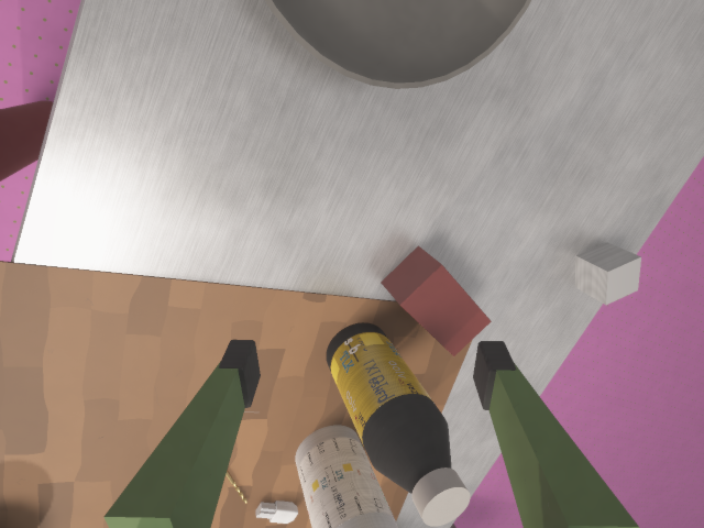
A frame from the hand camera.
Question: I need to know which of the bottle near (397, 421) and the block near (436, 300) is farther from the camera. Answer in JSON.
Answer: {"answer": "block"}

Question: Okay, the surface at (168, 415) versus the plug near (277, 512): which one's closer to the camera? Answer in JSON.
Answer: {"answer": "surface at (168, 415)"}

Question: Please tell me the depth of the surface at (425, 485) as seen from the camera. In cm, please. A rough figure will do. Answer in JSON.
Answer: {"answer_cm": 23}

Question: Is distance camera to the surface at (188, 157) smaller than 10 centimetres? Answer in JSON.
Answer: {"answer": false}

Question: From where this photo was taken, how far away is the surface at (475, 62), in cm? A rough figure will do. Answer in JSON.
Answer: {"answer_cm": 25}

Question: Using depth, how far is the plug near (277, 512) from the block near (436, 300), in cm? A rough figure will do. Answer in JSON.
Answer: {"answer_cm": 26}

